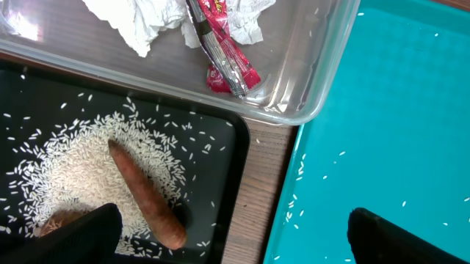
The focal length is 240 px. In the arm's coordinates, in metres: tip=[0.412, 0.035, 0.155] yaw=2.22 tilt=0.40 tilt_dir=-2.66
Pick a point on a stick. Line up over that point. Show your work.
Stick: at (147, 194)
Where the gripper would land: (224, 154)
Error right in the picture ≈ -0.076 m
Error up in the picture ≈ -0.037 m
Picture right, in the arm's axes = (cos(yaw), sin(yaw)) = (cos(2.22), sin(2.22)) = (-0.605, 0.797)
Picture up, in the arm's axes = (-sin(yaw), cos(yaw)) = (-0.797, -0.605)
Move = error right * picture right + error up * picture up = -0.076 * (-0.605, 0.797) + (-0.037) * (-0.797, -0.605) = (0.075, -0.038) m
New position = tip + move = (0.412, 0.035) + (0.075, -0.038) = (0.487, -0.003) m
Distance to move = sqrt(0.075^2 + (-0.038)^2) = 0.084 m
Already lined up (within 0.02 m)? 0.084 >= 0.02, so no
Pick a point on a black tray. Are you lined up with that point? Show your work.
Black tray: at (219, 161)
Where the gripper would land: (224, 154)
Error right in the picture ≈ -0.005 m
Error up in the picture ≈ -0.008 m
Picture right, in the arm's axes = (cos(yaw), sin(yaw)) = (cos(2.22), sin(2.22)) = (-0.605, 0.797)
Picture up, in the arm's axes = (-sin(yaw), cos(yaw)) = (-0.797, -0.605)
Move = error right * picture right + error up * picture up = -0.005 * (-0.605, 0.797) + (-0.008) * (-0.797, -0.605) = (0.009, 0.001) m
New position = tip + move = (0.412, 0.035) + (0.009, 0.001) = (0.421, 0.036) m
Distance to move = sqrt(0.009^2 + 0.001^2) = 0.009 m
Lined up (within 0.02 m)? 0.009 < 0.02, so yes
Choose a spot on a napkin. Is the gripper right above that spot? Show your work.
Napkin: at (139, 17)
Where the gripper would land: (224, 154)
Error right in the picture ≈ -0.073 m
Error up in the picture ≈ 0.122 m
Picture right, in the arm's axes = (cos(yaw), sin(yaw)) = (cos(2.22), sin(2.22)) = (-0.605, 0.797)
Picture up, in the arm's axes = (-sin(yaw), cos(yaw)) = (-0.797, -0.605)
Move = error right * picture right + error up * picture up = -0.073 * (-0.605, 0.797) + 0.122 * (-0.797, -0.605) = (-0.053, -0.132) m
New position = tip + move = (0.412, 0.035) + (-0.053, -0.132) = (0.359, -0.097) m
Distance to move = sqrt((-0.053)^2 + (-0.132)^2) = 0.142 m
Lined up (within 0.02 m)? 0.142 >= 0.02, so no
